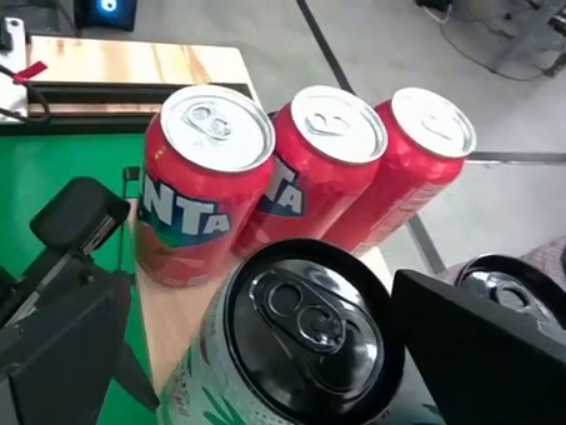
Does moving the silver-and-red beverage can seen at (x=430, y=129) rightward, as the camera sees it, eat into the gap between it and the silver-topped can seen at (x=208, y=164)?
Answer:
No.
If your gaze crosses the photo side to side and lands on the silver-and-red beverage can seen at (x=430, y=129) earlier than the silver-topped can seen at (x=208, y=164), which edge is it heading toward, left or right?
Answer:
Left.
